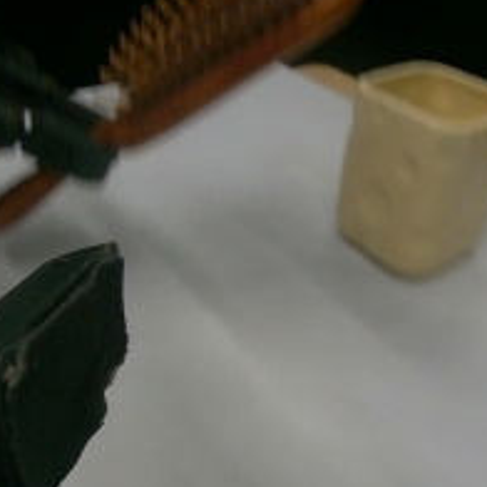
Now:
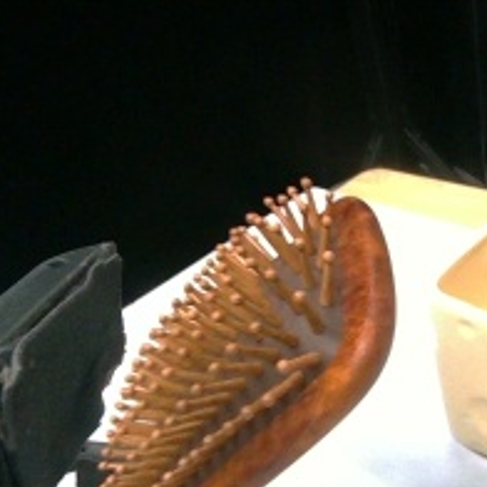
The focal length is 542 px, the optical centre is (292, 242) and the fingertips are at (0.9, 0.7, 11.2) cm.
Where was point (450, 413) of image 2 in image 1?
[341, 207]
